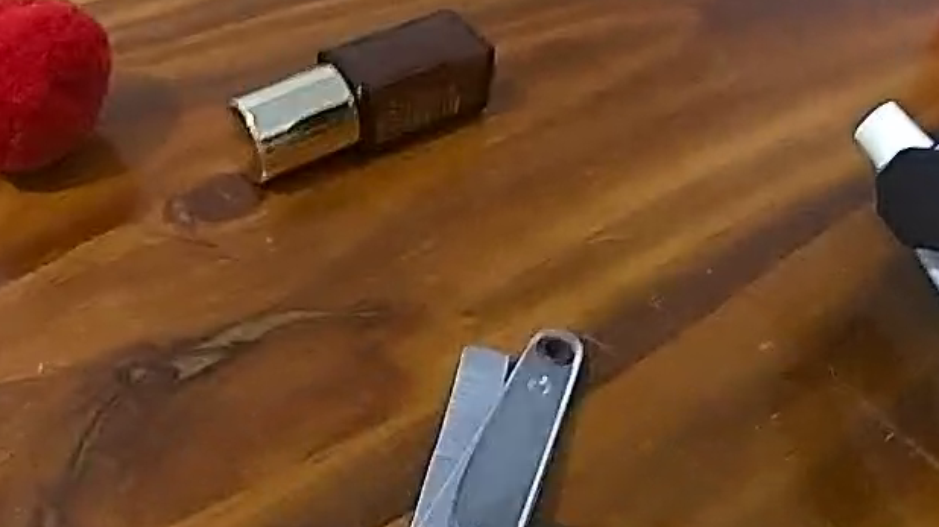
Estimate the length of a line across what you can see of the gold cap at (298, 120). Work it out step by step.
Actual size: about 2.3 cm
Edges: (249, 140), (352, 100)
Size in the image = sqrt((352 - 249)^2 + (140 - 100)^2) = 110 px
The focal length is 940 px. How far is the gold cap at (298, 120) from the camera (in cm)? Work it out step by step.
Depth = focal length * actual size / size in the image = 940 * 2.3 / 110 = 19.7 cm
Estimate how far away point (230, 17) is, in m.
0.238
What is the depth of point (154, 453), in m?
0.155
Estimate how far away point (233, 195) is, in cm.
19.5
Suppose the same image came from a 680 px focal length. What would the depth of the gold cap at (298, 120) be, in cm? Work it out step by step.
Depth = focal length * actual size / size in the image = 680 * 2.3 / 110 = 14.2 cm
